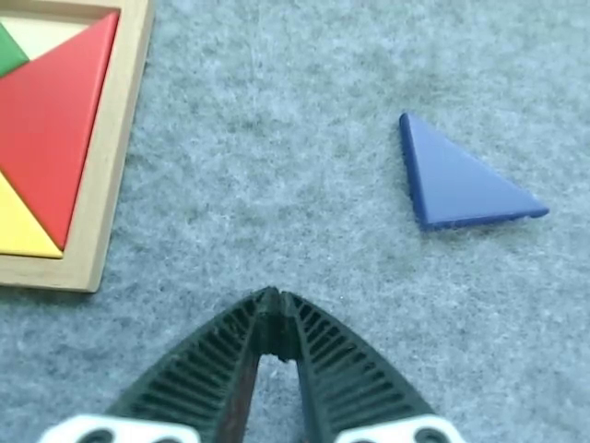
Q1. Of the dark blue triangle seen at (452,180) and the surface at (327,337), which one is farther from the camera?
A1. the dark blue triangle seen at (452,180)

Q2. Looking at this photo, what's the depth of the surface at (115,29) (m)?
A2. approx. 0.163 m

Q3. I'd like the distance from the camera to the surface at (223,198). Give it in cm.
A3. approx. 15.5 cm

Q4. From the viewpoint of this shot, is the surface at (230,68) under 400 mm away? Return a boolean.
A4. true

